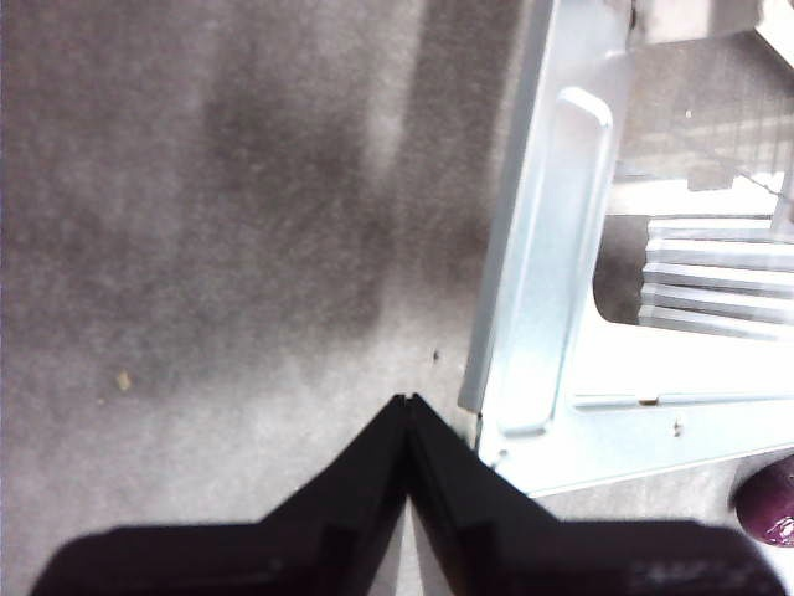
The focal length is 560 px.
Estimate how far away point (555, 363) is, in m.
0.12
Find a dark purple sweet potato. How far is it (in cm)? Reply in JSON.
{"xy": [769, 503], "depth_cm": 33.1}
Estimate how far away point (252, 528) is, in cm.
5.7
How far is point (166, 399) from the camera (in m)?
0.12
